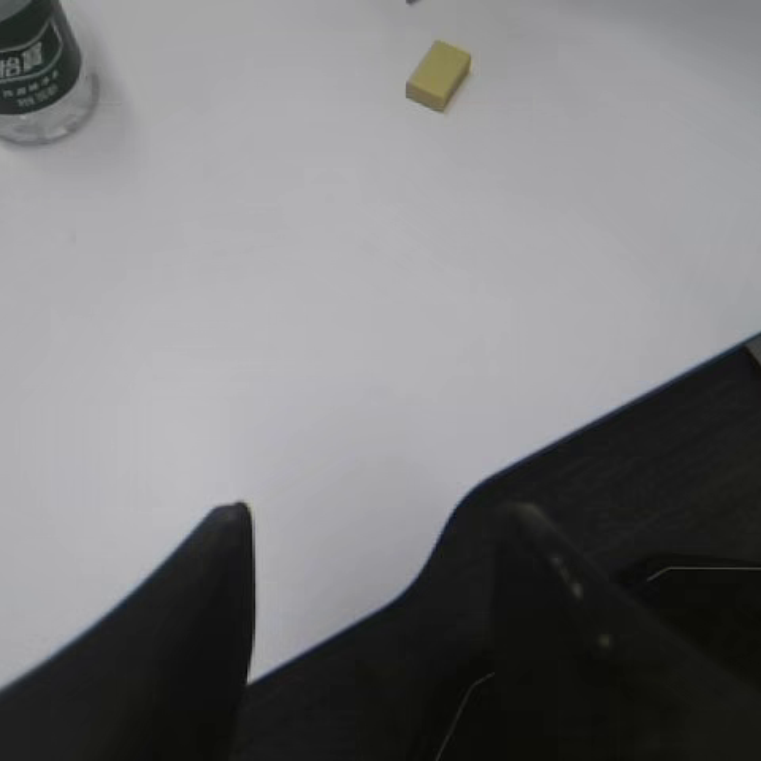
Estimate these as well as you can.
Identify the bottle and give its position relative to the camera as x, y, z in cm, using the axes x right, y up, z backward.
=> (-14.0, 12.2, -32.2)
Estimate the position of the yellow eraser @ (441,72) with respect to the gripper's fingertips: three numbers x, y, z in cm, camera axes x right, y up, z backward.
=> (3.9, 17.4, -26.5)
